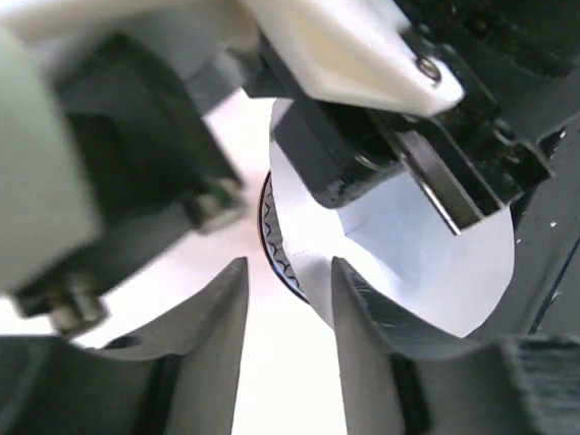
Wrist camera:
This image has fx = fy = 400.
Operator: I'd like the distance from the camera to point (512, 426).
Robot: 3.7 centimeters.
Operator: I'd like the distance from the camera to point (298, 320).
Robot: 39.8 centimeters.
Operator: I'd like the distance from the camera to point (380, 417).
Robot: 7.5 centimeters.
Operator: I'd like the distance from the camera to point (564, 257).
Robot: 38.7 centimeters.
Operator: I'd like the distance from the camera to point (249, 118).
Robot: 40.6 centimeters.
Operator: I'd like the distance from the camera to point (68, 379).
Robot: 4.1 centimeters.
